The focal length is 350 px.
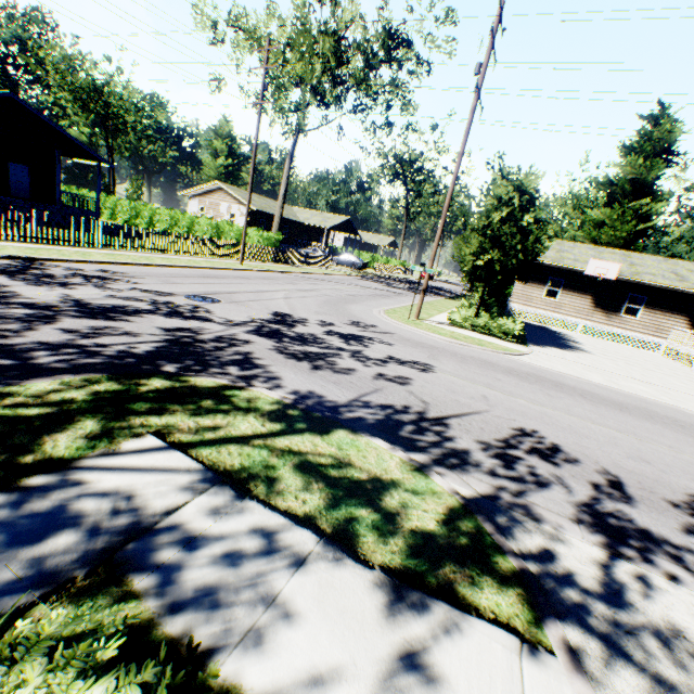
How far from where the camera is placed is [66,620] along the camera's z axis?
6.02 ft

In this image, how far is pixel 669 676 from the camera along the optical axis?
2572mm

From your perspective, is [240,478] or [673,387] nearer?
[240,478]

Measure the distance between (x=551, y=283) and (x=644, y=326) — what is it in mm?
11534

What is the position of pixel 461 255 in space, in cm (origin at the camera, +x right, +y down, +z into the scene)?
(518, -415, 1572)

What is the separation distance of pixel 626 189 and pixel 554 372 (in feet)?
104

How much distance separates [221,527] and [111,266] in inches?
541

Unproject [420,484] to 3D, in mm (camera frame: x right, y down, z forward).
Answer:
(860, 1612, 4078)

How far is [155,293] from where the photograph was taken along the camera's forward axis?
34.6 ft

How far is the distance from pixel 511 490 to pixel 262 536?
325 cm

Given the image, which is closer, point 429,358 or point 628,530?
point 628,530

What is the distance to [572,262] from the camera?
79.9 ft

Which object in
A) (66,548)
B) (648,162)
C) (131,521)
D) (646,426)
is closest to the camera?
(66,548)

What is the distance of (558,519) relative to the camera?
4.12 meters

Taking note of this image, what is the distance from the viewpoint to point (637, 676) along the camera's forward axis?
99.1 inches

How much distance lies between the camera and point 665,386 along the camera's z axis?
13562 mm

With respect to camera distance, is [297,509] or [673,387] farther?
[673,387]

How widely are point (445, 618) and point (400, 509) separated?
1.09 meters

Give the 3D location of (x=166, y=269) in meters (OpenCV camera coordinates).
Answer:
(-7.85, -3.37, 15.08)

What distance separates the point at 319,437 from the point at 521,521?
8.38ft

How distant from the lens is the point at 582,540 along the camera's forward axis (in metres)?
3.85

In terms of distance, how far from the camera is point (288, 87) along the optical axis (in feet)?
104

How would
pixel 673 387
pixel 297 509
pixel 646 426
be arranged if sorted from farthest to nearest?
pixel 673 387 > pixel 646 426 > pixel 297 509
